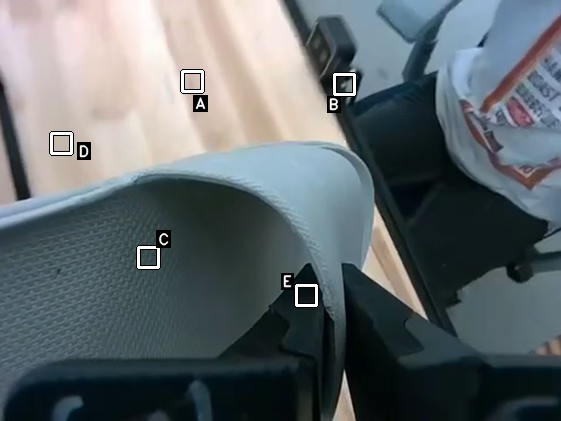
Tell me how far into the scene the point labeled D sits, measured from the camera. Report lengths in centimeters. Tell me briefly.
Roughly 34.9 centimetres.
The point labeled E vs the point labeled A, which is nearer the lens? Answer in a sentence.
That would be the point labeled E.
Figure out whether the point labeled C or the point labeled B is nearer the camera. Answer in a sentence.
It's the point labeled C.
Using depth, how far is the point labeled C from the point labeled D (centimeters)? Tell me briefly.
~29.4 centimetres
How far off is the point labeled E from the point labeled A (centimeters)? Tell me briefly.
approx 36.7 centimetres
